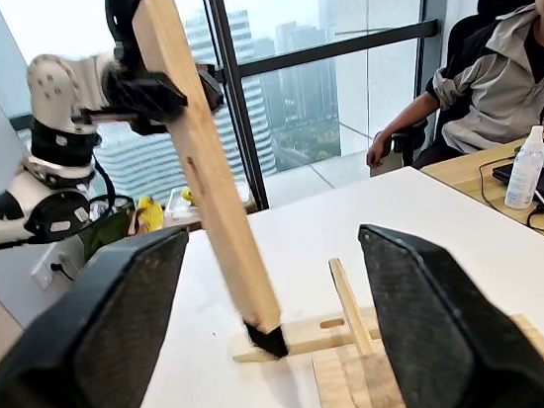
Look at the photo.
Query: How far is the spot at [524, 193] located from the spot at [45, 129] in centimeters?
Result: Straight line: 68.4 cm.
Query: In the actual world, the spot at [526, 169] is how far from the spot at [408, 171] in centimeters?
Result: I get 24.3 cm.
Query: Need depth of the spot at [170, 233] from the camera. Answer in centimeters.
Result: 8.9 cm.
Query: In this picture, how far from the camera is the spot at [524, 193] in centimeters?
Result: That's 50.4 cm.
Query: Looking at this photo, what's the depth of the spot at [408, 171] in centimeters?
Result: The spot at [408, 171] sits about 71.3 cm away.
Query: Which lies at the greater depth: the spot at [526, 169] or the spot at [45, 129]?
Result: The spot at [526, 169] sits farther back.
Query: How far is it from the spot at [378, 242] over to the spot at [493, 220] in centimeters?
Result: roughly 53.6 cm
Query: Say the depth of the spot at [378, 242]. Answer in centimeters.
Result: Its depth is about 8.7 cm.
